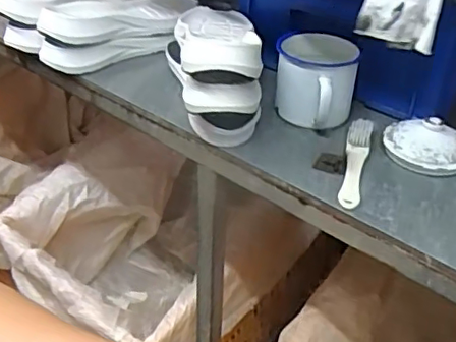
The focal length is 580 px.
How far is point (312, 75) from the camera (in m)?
0.71
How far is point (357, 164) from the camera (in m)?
0.66
